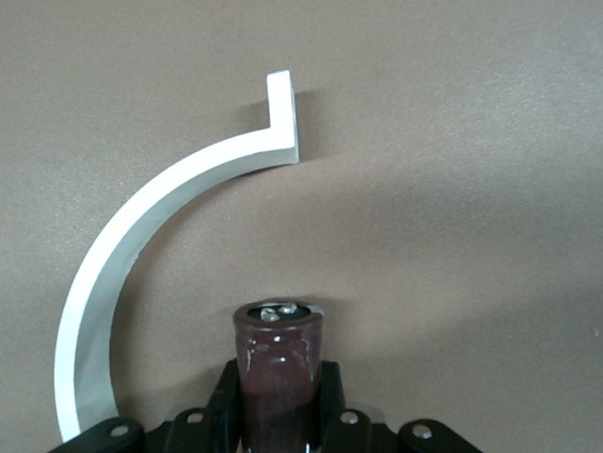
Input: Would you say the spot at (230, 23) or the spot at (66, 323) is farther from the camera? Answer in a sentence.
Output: Of the spot at (230, 23) and the spot at (66, 323), the more distant from the viewpoint is the spot at (230, 23).
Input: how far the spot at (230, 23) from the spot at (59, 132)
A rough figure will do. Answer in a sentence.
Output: In the real scene, the spot at (230, 23) and the spot at (59, 132) are separated by 75 mm, point to point.
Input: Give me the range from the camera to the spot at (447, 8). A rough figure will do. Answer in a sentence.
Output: The distance from the camera to the spot at (447, 8) is 155 mm.
